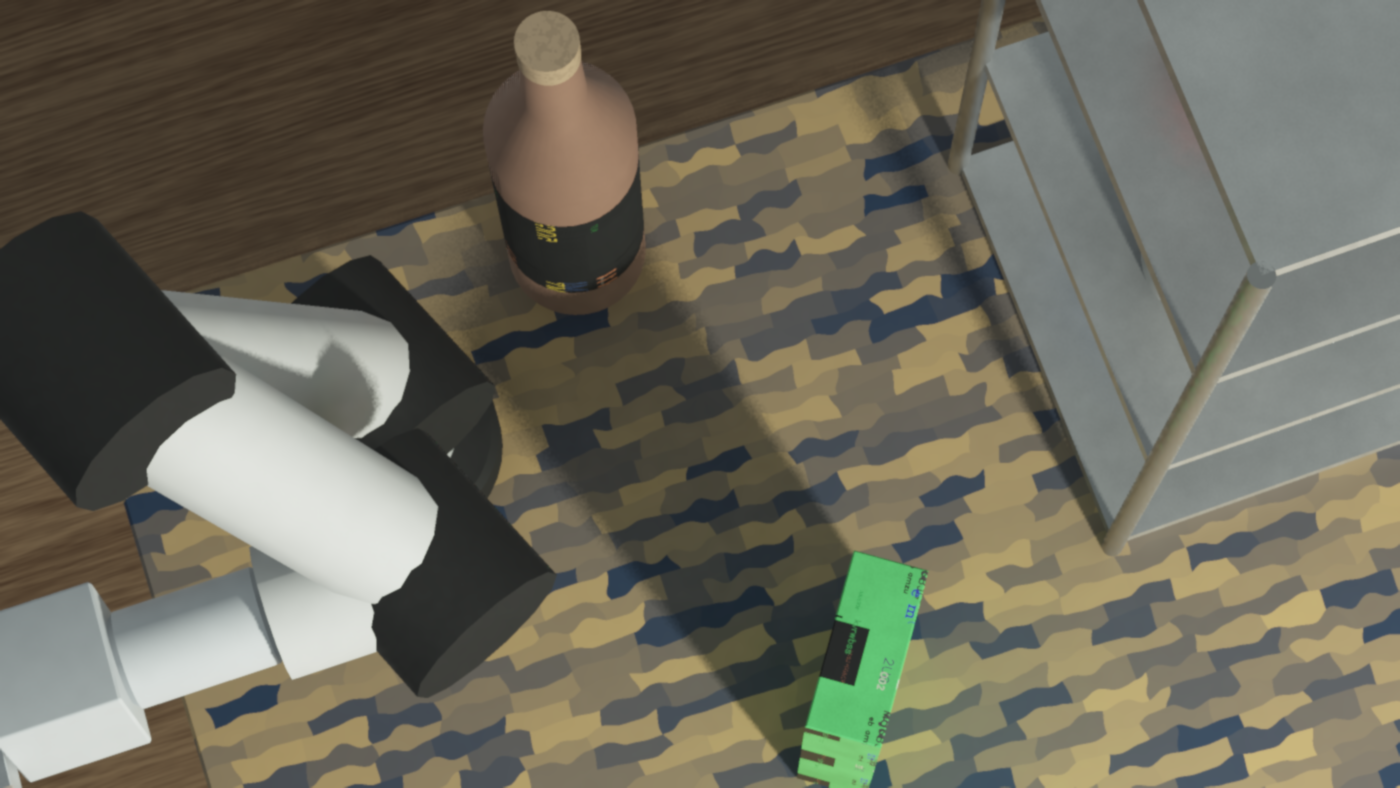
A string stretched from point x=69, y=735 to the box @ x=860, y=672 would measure 0.4 m.
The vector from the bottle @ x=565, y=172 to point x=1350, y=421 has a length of 0.5 m.
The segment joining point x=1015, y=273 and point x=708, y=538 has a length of 0.2 m.
